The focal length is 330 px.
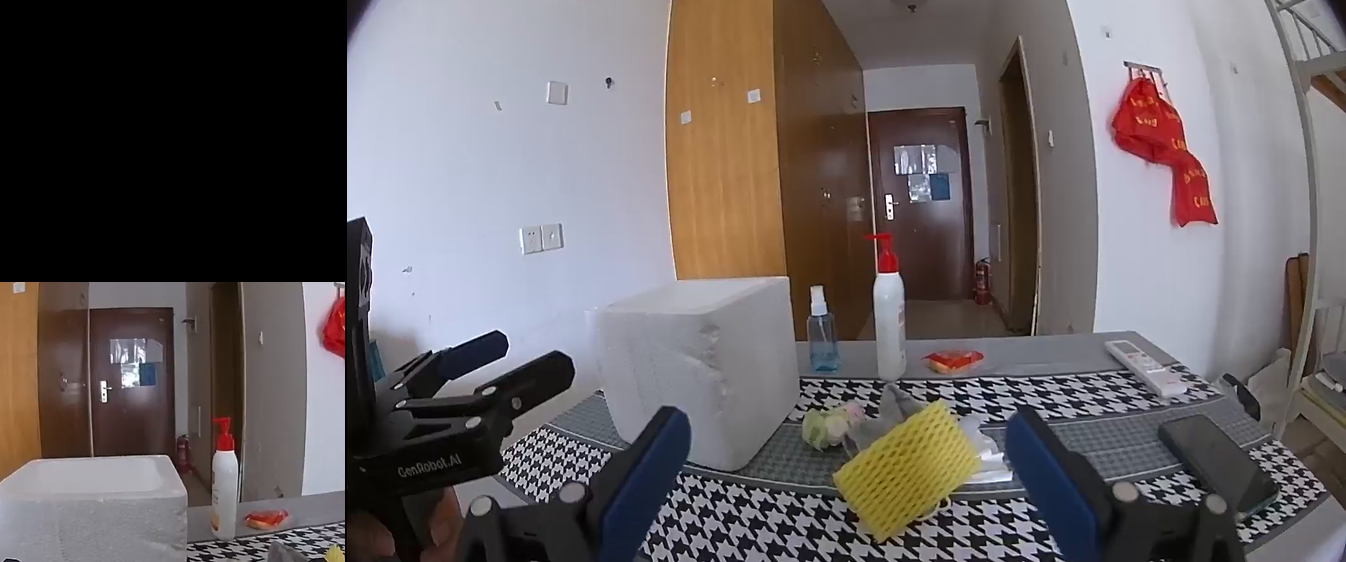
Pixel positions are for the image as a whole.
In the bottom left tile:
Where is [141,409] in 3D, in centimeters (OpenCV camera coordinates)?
(-37.7, -15.4, 398.9)

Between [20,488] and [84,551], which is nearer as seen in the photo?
[84,551]

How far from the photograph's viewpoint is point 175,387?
4042 mm

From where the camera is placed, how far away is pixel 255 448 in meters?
2.126

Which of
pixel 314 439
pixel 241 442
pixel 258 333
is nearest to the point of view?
pixel 314 439

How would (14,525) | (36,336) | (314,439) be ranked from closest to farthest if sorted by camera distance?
(14,525)
(36,336)
(314,439)

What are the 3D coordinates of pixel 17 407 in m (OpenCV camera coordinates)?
(-0.710, -0.081, 1.390)

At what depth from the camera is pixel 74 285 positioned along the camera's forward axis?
251.4 cm

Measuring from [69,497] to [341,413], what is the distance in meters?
1.609

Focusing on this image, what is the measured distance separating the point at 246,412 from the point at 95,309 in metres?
2.493

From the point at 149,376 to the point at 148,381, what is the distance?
0.068m

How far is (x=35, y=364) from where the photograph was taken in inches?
54.60

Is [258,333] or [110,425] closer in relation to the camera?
[258,333]

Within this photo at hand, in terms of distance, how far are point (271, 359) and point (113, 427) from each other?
2.494m

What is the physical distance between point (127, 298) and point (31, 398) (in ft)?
9.337

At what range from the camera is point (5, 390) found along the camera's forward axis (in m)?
1.373

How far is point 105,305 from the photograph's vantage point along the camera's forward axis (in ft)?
12.506

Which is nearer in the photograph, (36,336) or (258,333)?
(36,336)

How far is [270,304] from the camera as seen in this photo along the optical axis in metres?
1.813

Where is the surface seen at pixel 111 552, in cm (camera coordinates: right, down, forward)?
(-5.0, 10.4, 24.6)

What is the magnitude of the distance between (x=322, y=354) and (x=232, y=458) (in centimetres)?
125.3

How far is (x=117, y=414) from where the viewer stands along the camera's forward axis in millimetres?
3941

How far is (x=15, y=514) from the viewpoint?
234 millimetres
